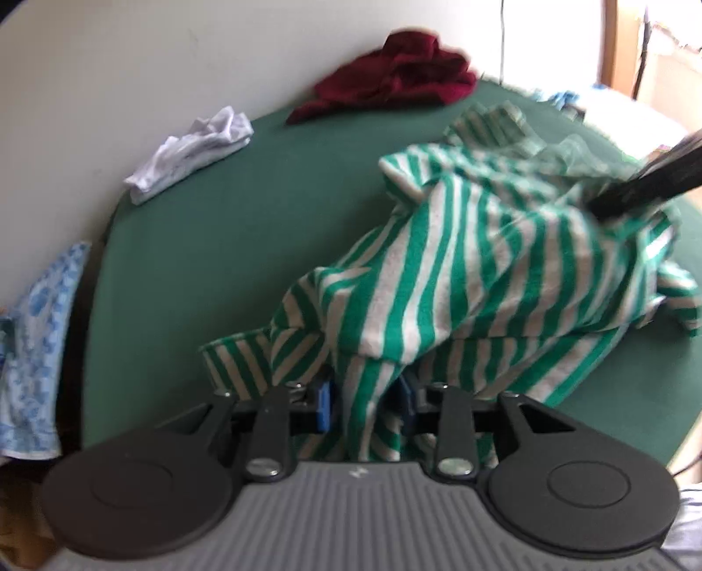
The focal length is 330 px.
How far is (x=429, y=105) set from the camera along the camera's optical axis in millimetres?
473

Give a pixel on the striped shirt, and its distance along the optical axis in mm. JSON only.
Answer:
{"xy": [491, 272], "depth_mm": 154}

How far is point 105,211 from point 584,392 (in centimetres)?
84.4

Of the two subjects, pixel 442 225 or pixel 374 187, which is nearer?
pixel 442 225

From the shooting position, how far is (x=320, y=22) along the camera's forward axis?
0.494 m

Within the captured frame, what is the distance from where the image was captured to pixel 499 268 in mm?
155

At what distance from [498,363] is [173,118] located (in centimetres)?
68.4

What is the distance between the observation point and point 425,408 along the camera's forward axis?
9.7 cm

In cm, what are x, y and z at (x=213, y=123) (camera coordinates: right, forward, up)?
(-26.5, 49.4, 30.6)

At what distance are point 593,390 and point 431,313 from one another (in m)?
0.146

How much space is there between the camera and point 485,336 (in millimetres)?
158

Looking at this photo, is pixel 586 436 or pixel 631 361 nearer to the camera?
pixel 586 436

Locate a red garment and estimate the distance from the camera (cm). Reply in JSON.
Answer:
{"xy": [395, 88], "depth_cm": 46.1}

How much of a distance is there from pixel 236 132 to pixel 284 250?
0.303 m

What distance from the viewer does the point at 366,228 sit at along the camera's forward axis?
31.6 cm

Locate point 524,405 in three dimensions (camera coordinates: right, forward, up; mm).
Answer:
(51, 86, -35)

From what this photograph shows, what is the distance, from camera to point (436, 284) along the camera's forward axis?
14.7cm

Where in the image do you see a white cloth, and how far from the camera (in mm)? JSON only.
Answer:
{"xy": [192, 149], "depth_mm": 458}

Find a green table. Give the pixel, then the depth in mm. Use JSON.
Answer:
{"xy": [184, 245], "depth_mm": 364}

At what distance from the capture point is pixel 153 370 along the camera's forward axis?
0.259 metres

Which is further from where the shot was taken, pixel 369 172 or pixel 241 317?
pixel 369 172
